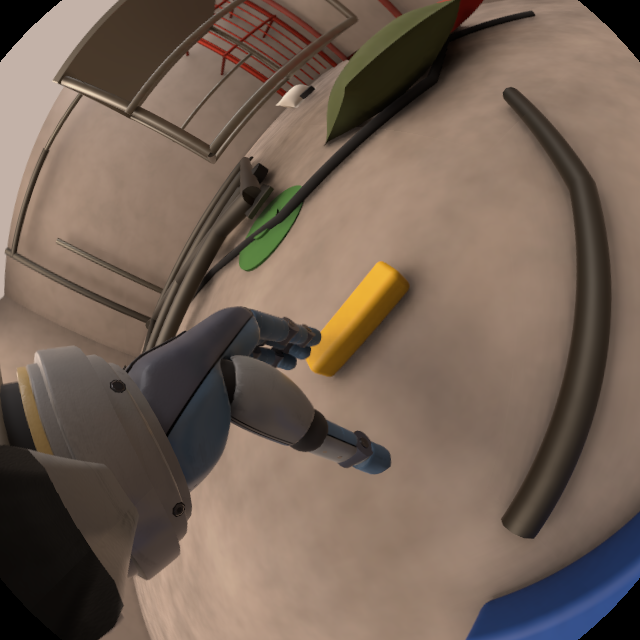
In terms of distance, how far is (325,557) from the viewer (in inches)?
5.65

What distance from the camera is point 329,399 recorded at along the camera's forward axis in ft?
0.706

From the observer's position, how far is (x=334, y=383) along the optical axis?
218 mm

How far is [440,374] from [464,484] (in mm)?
77

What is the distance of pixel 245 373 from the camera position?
0.076 m

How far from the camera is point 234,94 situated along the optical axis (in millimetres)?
1735

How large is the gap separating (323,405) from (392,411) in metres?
0.071

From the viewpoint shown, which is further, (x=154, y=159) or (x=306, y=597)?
(x=154, y=159)

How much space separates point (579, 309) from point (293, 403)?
15.2cm

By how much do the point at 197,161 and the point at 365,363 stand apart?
112.45 inches

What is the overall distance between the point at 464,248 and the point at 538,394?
0.122 meters

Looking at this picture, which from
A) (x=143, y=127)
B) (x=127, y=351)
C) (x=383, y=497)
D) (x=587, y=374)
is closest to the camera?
(x=587, y=374)

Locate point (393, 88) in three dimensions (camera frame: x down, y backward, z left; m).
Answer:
(-0.384, -0.270, -0.122)

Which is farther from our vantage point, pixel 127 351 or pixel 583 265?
pixel 127 351

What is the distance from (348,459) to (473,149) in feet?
0.990

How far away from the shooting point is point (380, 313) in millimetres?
195

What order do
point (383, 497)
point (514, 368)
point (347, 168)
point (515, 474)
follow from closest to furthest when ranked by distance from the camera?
point (515, 474) → point (514, 368) → point (383, 497) → point (347, 168)

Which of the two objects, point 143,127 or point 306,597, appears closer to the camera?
point 306,597

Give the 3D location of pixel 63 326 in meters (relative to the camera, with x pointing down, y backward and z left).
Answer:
(0.092, -2.156, 3.632)

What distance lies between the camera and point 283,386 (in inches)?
3.24

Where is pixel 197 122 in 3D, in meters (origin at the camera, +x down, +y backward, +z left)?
(-2.061, -1.779, 1.278)

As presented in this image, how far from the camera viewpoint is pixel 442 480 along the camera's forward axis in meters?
0.121

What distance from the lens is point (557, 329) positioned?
101mm
